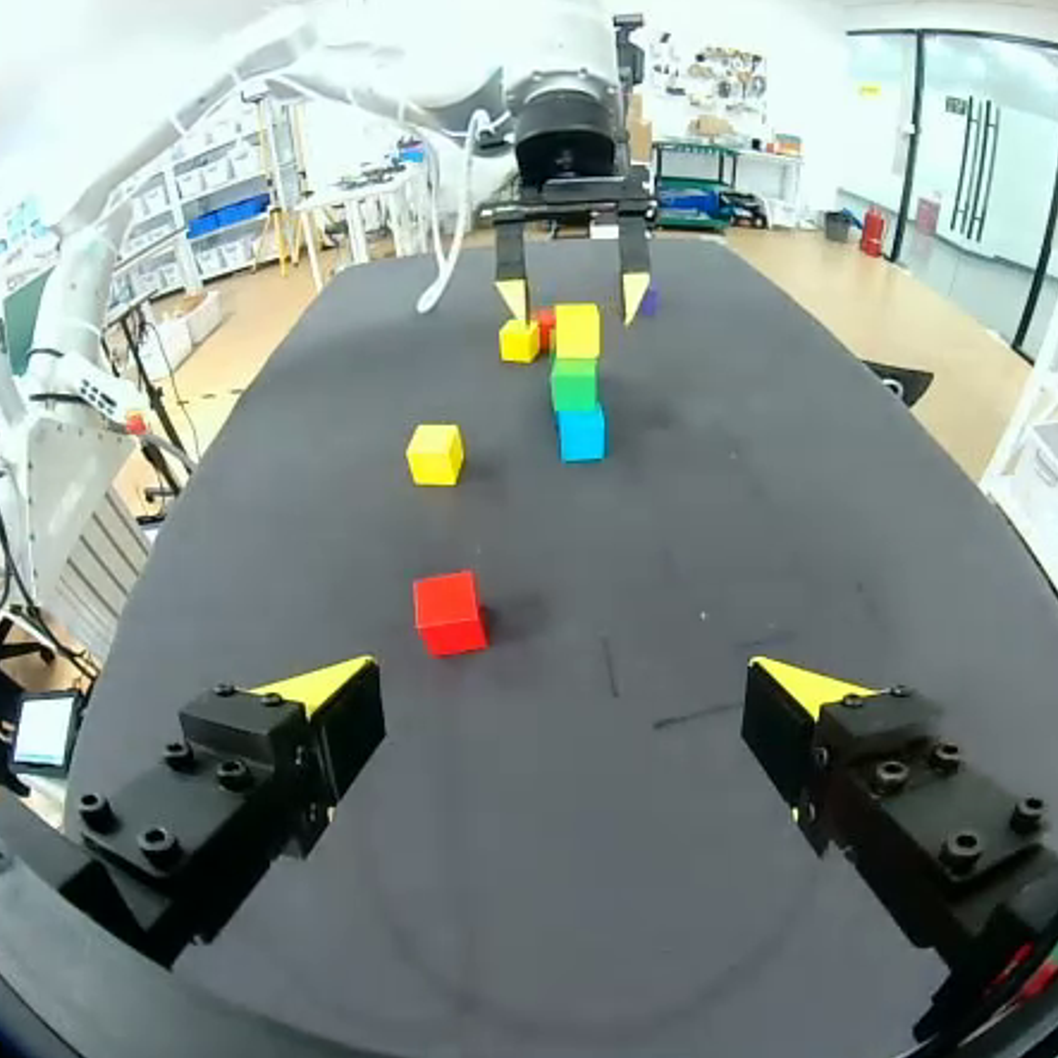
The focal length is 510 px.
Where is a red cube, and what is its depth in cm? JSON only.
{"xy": [447, 612], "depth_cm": 23.2}
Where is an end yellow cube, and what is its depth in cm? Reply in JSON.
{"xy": [526, 345], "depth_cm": 46.0}
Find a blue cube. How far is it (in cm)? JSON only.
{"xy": [583, 440], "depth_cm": 35.2}
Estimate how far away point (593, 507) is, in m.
0.328
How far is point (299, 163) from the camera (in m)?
3.203
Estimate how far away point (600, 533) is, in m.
0.310
